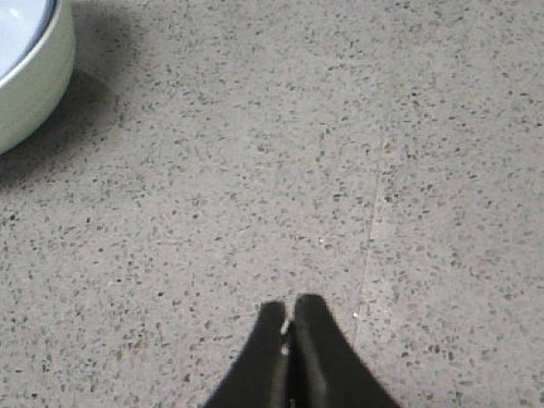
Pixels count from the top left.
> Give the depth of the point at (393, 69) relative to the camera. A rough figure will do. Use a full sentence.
The point at (393, 69) is at a depth of 12 inches.
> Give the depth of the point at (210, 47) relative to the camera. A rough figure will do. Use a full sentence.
The point at (210, 47) is at a depth of 13 inches.
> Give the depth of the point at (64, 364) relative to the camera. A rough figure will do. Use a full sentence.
The point at (64, 364) is at a depth of 10 inches.
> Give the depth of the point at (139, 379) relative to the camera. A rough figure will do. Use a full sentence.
The point at (139, 379) is at a depth of 9 inches.
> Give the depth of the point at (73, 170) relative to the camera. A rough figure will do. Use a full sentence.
The point at (73, 170) is at a depth of 12 inches.
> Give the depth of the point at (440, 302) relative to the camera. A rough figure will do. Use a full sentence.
The point at (440, 302) is at a depth of 9 inches.
